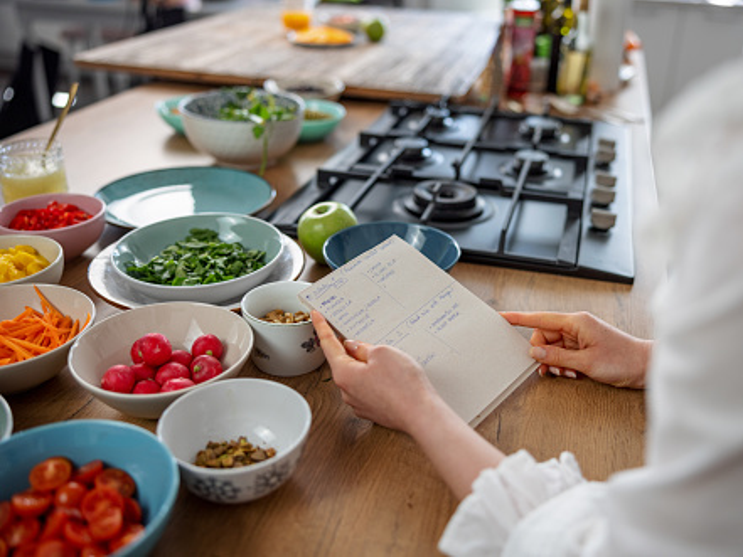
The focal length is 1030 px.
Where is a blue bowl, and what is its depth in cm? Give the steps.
Position in the image: (384, 231)
Edge pixels: (326, 241), (457, 243)
Size in the image = √((457 - 326)² + (243 - 241)²) = 131 px
Actual size ≈ 14.0 cm
Depth = focal length · actual size / size in the image = 1030 · 14.0 / 131 = 110.1 cm
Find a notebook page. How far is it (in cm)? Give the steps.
Position in the image: (427, 323)
Edge pixels: (336, 270), (519, 382)
Size in the image = √((519 - 336)² + (382 - 270)²) = 215 px
Actual size ≈ 19.7 cm
Depth = focal length · actual size / size in the image = 1030 · 19.7 / 215 = 94.4 cm
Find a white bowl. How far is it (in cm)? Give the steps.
Position in the image: (155, 322)
Edge pixels: (71, 371), (248, 325)
Size in the image = √((248 - 71)² + (371 - 325)²) = 183 px
Actual size ≈ 16.3 cm
Depth = focal length · actual size / size in the image = 1030 · 16.3 / 183 = 91.7 cm
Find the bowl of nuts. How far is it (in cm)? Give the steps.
Position in the image: (236, 438)
Edge pixels: (171, 451), (310, 421)
Size in the image = √((310 - 171)² + (451 - 421)²) = 142 px
Actual size ≈ 11.6 cm
Depth = focal length · actual size / size in the image = 1030 · 11.6 / 142 = 84.1 cm
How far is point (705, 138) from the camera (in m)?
0.643
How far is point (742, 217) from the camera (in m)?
0.614
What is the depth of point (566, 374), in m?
0.955
